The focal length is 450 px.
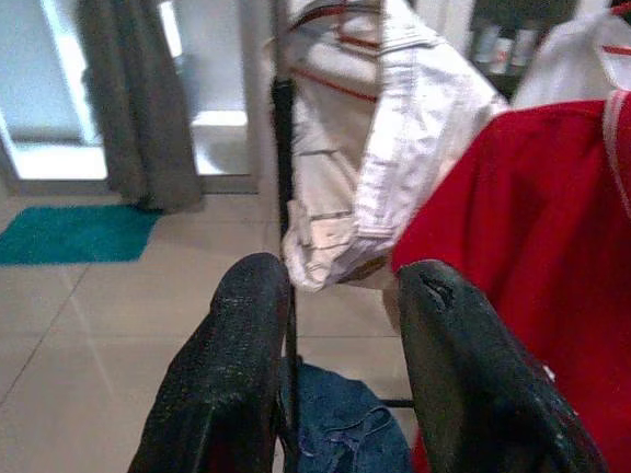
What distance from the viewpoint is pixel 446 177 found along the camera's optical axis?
0.441 metres

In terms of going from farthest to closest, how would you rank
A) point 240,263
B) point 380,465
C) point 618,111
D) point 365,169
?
point 380,465
point 365,169
point 618,111
point 240,263

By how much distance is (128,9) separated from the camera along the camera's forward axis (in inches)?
46.82

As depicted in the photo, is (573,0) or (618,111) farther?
(573,0)

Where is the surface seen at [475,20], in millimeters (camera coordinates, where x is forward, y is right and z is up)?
(1051, 375, 506)

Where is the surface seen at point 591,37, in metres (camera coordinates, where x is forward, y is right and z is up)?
(0.549, 0.336, 0.243)

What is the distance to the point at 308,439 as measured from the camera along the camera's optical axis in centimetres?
86.9

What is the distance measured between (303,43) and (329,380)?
2.380 ft

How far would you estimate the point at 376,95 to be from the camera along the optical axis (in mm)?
497

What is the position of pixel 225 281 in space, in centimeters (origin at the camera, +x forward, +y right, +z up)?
(8.5, -1.7, -0.9)

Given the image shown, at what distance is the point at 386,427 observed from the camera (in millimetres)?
907

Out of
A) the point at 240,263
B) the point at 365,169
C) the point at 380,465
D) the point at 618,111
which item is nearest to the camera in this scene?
the point at 240,263

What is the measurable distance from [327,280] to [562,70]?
0.406 metres

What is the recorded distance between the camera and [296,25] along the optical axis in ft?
1.605

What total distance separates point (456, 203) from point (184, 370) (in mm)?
414

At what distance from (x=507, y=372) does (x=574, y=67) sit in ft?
2.081

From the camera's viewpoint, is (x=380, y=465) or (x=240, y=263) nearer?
(x=240, y=263)

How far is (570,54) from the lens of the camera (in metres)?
0.566

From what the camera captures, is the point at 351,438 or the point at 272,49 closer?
the point at 272,49

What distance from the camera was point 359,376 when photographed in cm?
105.4

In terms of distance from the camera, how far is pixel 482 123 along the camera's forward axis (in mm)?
418
